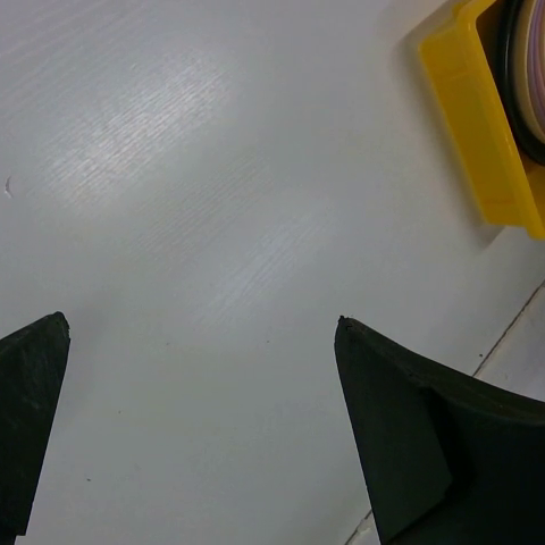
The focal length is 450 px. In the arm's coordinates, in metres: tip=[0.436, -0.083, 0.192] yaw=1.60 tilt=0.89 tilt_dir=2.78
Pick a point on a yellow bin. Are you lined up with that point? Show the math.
Yellow bin: at (519, 192)
Where the gripper would land if it went straight down: (106, 285)
Error right in the picture ≈ 0.392 m
Error up in the picture ≈ 0.075 m
Picture right, in the arm's axes = (cos(yaw), sin(yaw)) = (cos(1.60), sin(1.60)) = (-0.029, 1.000)
Picture up, in the arm's axes = (-sin(yaw), cos(yaw)) = (-1.000, -0.029)
Move = error right * picture right + error up * picture up = 0.392 * (-0.029, 1.000) + 0.075 * (-1.000, -0.029) = (-0.086, 0.390) m
Target = tip + move = (0.436, -0.083) + (-0.086, 0.390) = (0.350, 0.307) m
Distance to move = sqrt((-0.086)^2 + 0.390^2) = 0.399 m
Lined up (within 0.02 m)? 0.399 >= 0.02, so no
